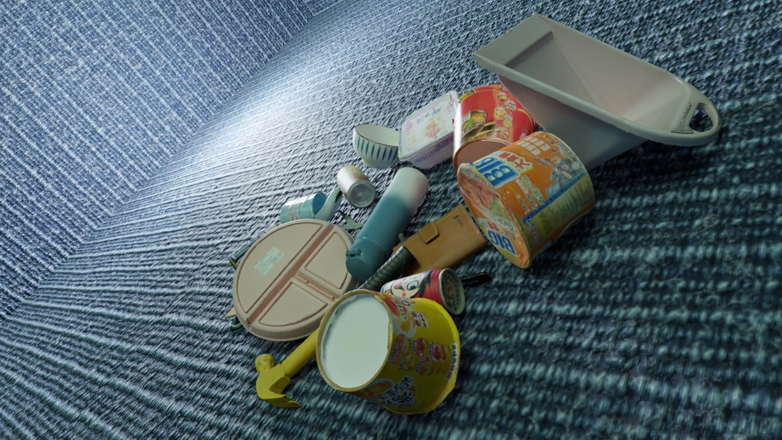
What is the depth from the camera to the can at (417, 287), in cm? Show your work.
Opposite edges: (386, 283), (465, 308)
True span across the line of sight ≈ 10.7 cm
Apparent span = √((465 - 386)² + (308 - 283)²) = 83 px
Focal length ≈ 560 px
Depth = focal length · true span / apparent span = 560 · 10.7 / 83 = 72.2 cm
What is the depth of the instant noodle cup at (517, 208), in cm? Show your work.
Opposite edges: (482, 232), (572, 150)
True span across the line of sight ≈ 15.1 cm
Apparent span = √((572 - 482)² + (232 - 150)²) = 122 px
Depth = focal length · true span / apparent span = 560 · 15.1 / 122 = 69.3 cm
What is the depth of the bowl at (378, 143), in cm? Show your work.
Opposite edges: (352, 144), (398, 144)
True span across the line of sight ≈ 9.4 cm
Apparent span = 398 - 352 = 46 px
Depth = focal length · true span / apparent span = 560 · 9.4 / 46 = 114.4 cm
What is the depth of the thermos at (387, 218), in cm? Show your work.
Opposite edges: (420, 171), (353, 277)
True span across the line of sight ≈ 20.5 cm
Apparent span = √((420 - 353)² + (277 - 171)²) = 125 px
Depth = focal length · true span / apparent span = 560 · 20.5 / 125 = 91.8 cm
